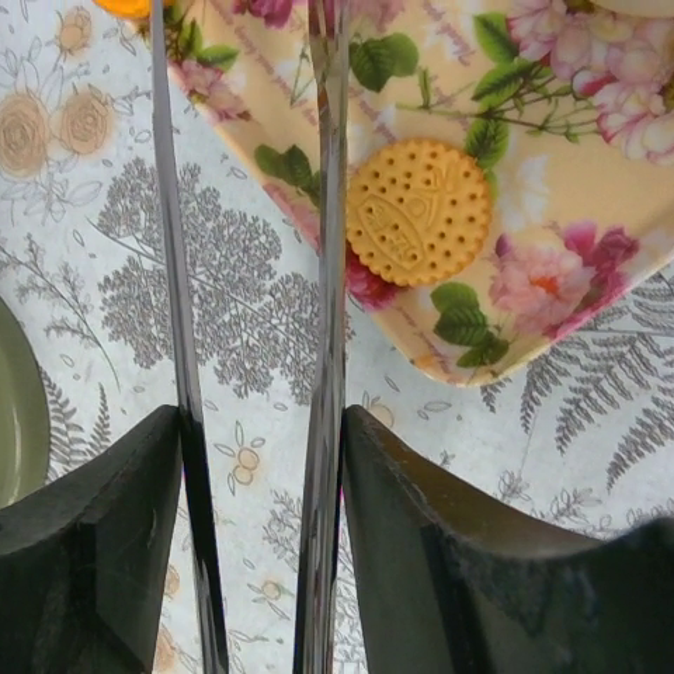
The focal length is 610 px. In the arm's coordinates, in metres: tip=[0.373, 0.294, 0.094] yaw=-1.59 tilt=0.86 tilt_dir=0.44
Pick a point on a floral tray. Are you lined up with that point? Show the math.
Floral tray: at (545, 83)
Spot straight below the gripper: (370, 365)
Error right in the image ≈ 0.056 m
Error up in the image ≈ 0.092 m
Image right, in the arm's axes = (cos(yaw), sin(yaw)) = (cos(-1.59), sin(-1.59)) = (-0.019, -1.000)
Image up, in the arm's axes = (-sin(yaw), cos(yaw)) = (1.000, -0.019)
Move = error right * image right + error up * image up = 0.056 * (-0.019, -1.000) + 0.092 * (1.000, -0.019) = (0.091, -0.058) m
New position = tip + move = (0.373, 0.294) + (0.091, -0.058) = (0.464, 0.236) m
Distance to move = sqrt(0.091^2 + (-0.058)^2) = 0.108 m
Lined up (within 0.02 m)? 0.108 >= 0.02, so no
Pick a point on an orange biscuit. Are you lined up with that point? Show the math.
Orange biscuit: at (417, 200)
Spot straight below the gripper: (370, 365)
Error right in the image ≈ 0.020 m
Error up in the image ≈ 0.058 m
Image right, in the arm's axes = (cos(yaw), sin(yaw)) = (cos(-1.59), sin(-1.59)) = (-0.019, -1.000)
Image up, in the arm's axes = (-sin(yaw), cos(yaw)) = (1.000, -0.019)
Move = error right * image right + error up * image up = 0.020 * (-0.019, -1.000) + 0.058 * (1.000, -0.019) = (0.058, -0.021) m
New position = tip + move = (0.373, 0.294) + (0.058, -0.021) = (0.431, 0.273) m
Distance to move = sqrt(0.058^2 + (-0.021)^2) = 0.062 m
Lined up (within 0.02 m)? 0.062 >= 0.02, so no
